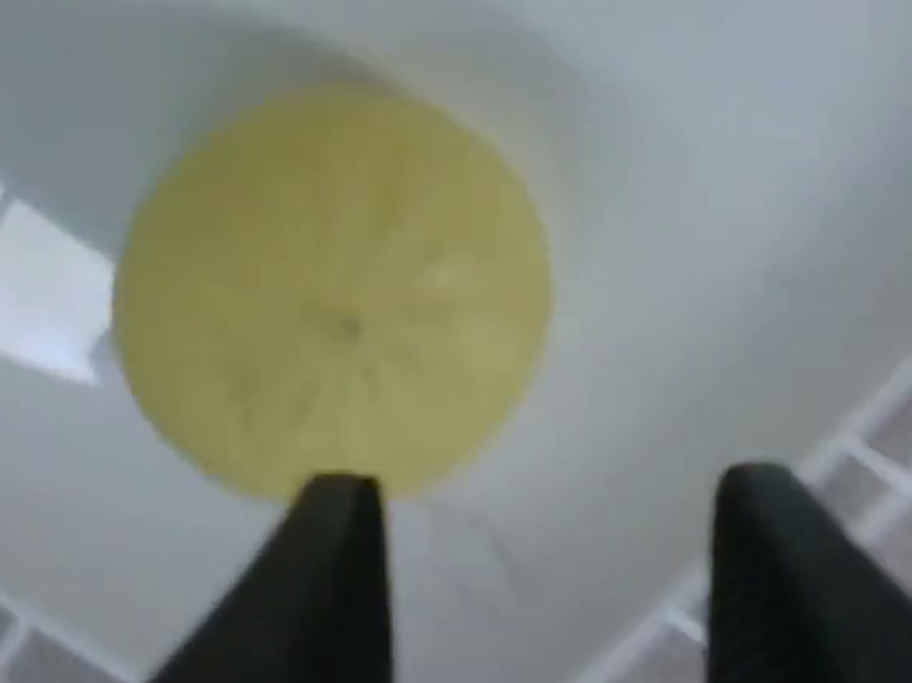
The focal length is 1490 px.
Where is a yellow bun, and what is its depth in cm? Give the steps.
Pixel: (335, 267)
Edges: (182, 451), (488, 145)
Span in pixels = sqrt((488 - 182)**2 + (451 - 145)**2) = 433 px
Physical span ~ 5.4 cm
Distance = focal length * physical span / span in pixels = 1490 * 5.4 / 433 = 18.6 cm
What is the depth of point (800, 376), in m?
0.215
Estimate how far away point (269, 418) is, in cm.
17.6
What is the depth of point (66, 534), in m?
0.238
